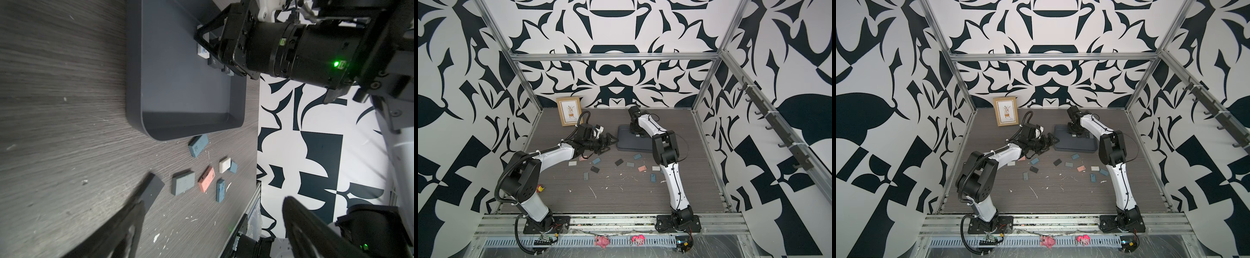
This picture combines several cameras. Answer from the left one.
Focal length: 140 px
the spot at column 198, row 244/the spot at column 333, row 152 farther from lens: The spot at column 333, row 152
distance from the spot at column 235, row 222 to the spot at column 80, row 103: 52 cm
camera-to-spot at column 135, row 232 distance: 9 cm
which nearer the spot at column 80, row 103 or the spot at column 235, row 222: The spot at column 80, row 103
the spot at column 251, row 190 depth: 62 cm
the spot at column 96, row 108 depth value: 14 cm
